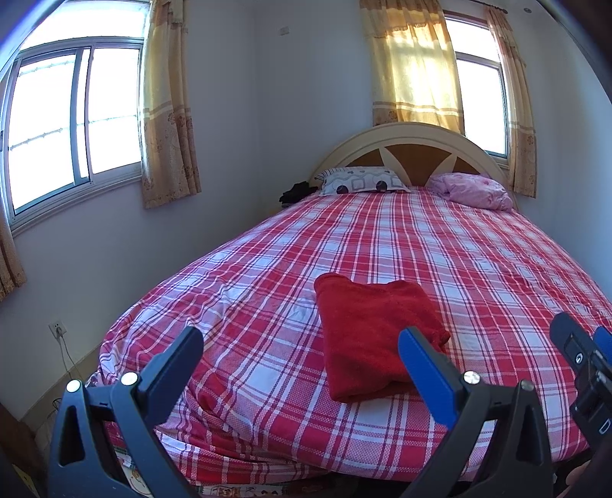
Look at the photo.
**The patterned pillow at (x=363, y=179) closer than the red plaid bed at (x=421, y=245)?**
no

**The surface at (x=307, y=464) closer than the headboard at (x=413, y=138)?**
yes

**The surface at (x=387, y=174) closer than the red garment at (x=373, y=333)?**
no

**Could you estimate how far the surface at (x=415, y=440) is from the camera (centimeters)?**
Roughly 20 cm from the viewpoint.

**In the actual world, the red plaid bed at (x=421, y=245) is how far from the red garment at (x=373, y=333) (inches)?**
I'd say 19 in.

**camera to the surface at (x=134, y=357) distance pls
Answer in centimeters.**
I'd say 33 cm.

